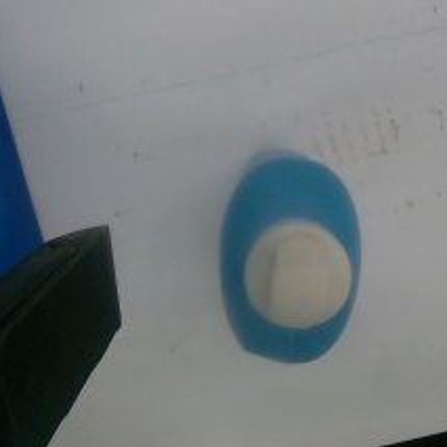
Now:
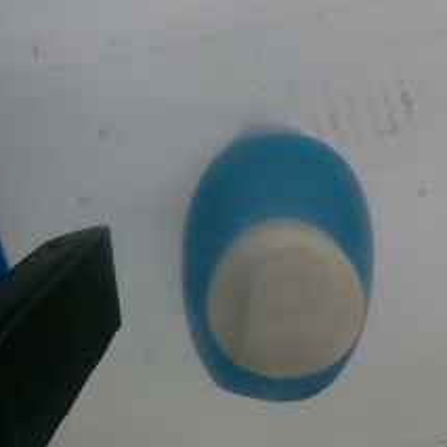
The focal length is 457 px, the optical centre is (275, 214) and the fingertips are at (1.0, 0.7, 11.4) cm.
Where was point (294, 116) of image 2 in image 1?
[299, 140]
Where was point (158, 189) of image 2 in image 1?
[183, 203]
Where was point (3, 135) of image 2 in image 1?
[51, 158]
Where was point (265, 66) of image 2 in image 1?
[274, 98]
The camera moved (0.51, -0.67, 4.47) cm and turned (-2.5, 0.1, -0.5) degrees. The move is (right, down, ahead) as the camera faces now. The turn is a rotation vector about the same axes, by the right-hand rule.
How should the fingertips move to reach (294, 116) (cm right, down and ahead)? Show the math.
In image 1: (299, 140)
Lens distortion: small
Corrected for the turn = (299, 140) rotated by (2.5, -0.1, 0.5) degrees = (299, 120)
Shift in x = 299 − 294 = 5 px, too small to triangulate
Depth by eye ≈ 28.4 cm
Right of the camera = (x − centre x) × depth / focal length = (294 − 275) × 28.4 / 457 = 1.2 cm
Down from the camera = (y − centre y) × depth / focal length = (116 − 214) × 28.4 / 457 = -6.1 cm
From the fingertips = (right, down, depth) − fingertips = (1.2, -6.1, 28.4) − (1.0, 0.7, 11.4) = (0.2, -6.8, 17.0) cm
Between the fingers? no
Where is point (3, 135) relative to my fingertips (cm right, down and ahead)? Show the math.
In image 1: (51, 158)
Lens distortion: small
Corrected for the turn = (51, 158) rotated by (2.5, -0.1, 0.5) degrees = (49, 136)
Shift in x = 49 − 3 = 46 px
Pixels from centre = 49 − 275 = -226 px
Depth = (focal length × move right − pixels from centre × move ahead) / shift = (457 × 0.51 − (-226) × 4.47) / 46 = (233.07 − (-1010.22)) / 46 = 1243.29 / 46 = 27.0 cm
Right of the camera = (x − centre x) × depth / focal length = (3 − 275) × 27.0 / 457 = -16.1 cm
Down from the camera = (y − centre y) × depth / focal length = (135 − 214) × 27.0 / 457 = -4.7 cm
From the fingertips = (right, down, depth) − fingertips = (-16.1, -4.7, 27.0) − (1.0, 0.7, 11.4) = (-17.1, -5.4, 15.6) cm
Between the fingers? no
